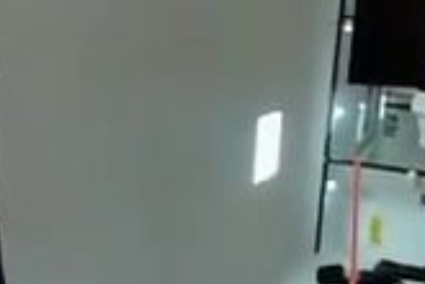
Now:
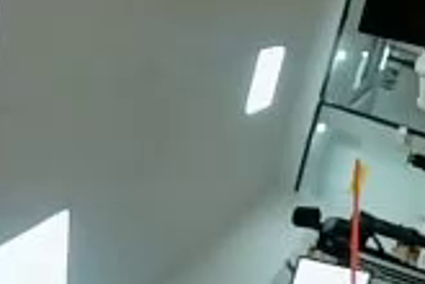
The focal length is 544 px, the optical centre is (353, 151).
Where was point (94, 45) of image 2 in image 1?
[92, 138]
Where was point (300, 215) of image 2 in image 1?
[323, 274]
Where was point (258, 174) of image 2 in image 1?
[277, 242]
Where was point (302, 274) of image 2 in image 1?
out of view
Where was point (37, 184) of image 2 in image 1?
[58, 283]
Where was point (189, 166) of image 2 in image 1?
[206, 244]
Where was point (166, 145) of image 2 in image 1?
[180, 227]
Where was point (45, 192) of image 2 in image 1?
out of view
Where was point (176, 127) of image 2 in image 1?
[187, 207]
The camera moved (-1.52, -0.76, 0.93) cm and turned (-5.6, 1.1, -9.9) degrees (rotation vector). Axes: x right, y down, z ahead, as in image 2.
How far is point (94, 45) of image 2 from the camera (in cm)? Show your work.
Match in image 1: (92, 138)
Lens distortion: too large to triangulate
Depth by eye ≈ 230.2 cm
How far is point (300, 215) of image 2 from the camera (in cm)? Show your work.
Match in image 1: (323, 274)
Lens distortion: small
Corrected for the turn = (323, 274) rotated by (5.6, -1.1, 9.9) degrees = (297, 212)
Parallax in x = 297 - 300 = -3 px, too small to triangulate
Depth by eye ≈ 364.2 cm
